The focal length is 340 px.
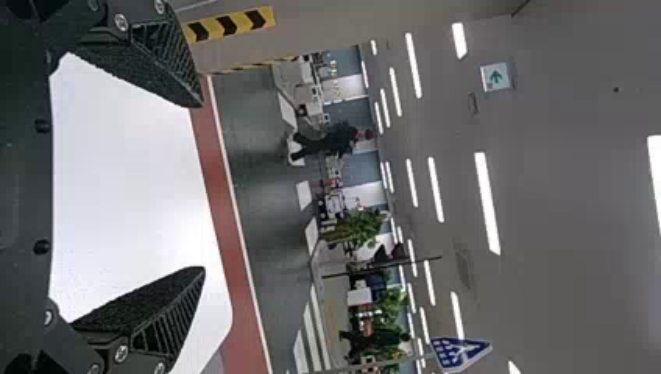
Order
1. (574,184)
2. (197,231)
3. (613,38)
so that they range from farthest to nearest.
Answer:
(574,184) > (613,38) > (197,231)

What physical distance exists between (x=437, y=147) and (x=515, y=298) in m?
2.92

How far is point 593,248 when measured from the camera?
2403 mm

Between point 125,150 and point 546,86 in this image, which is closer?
point 125,150

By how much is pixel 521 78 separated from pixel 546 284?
75.04 inches

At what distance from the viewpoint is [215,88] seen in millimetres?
3309

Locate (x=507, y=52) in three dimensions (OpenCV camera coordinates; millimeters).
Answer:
(1568, -1218, 3065)

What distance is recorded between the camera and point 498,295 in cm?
442.8

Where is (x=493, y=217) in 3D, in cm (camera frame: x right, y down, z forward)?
(189.7, 38.3, 405.5)

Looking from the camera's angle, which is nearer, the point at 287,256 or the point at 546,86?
the point at 546,86

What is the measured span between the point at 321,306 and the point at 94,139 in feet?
22.55

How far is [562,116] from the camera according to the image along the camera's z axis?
247.7 cm

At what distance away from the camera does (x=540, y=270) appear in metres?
3.21

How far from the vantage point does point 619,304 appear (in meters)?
2.25

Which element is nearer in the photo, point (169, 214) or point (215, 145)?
point (169, 214)

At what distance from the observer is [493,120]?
3.61m

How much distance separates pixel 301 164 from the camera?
809.6 cm

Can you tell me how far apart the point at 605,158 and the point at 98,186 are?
2650 millimetres

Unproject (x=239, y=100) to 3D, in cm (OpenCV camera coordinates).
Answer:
(-113.9, -100.8, 400.0)

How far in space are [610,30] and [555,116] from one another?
73.1 cm

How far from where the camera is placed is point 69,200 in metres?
0.35

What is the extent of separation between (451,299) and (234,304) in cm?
552.4

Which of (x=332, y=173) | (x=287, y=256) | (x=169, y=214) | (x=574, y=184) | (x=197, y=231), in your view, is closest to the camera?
(x=169, y=214)
